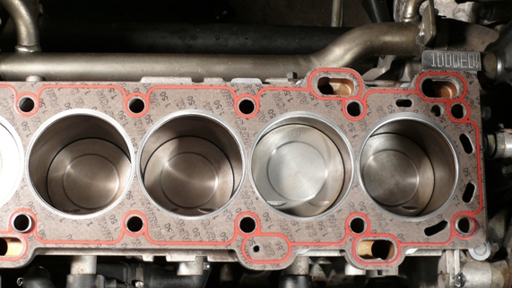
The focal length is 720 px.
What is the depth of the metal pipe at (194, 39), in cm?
85.5
